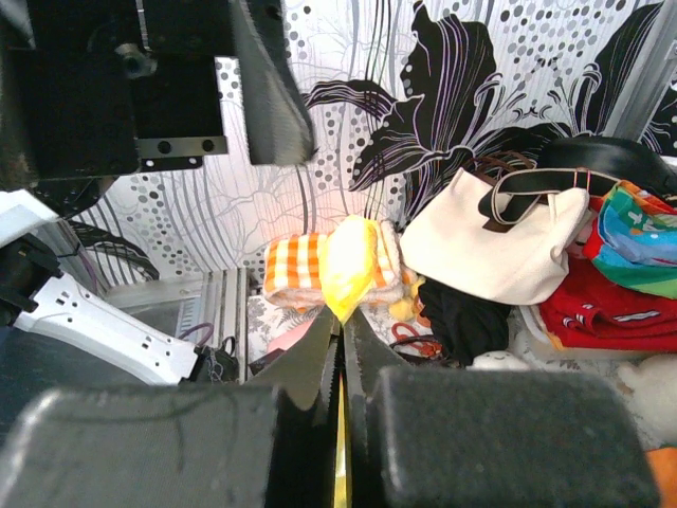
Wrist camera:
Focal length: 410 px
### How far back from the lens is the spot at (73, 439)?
3.2 centimetres

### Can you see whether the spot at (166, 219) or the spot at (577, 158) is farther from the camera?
The spot at (166, 219)

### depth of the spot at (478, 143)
75.4 centimetres

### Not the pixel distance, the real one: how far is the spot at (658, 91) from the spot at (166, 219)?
88.4 centimetres

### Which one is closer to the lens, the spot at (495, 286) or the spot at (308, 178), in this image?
The spot at (495, 286)

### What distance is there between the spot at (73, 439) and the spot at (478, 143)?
80.7 centimetres

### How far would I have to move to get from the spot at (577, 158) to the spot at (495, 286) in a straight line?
24.5 centimetres

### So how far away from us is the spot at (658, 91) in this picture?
67.3 centimetres

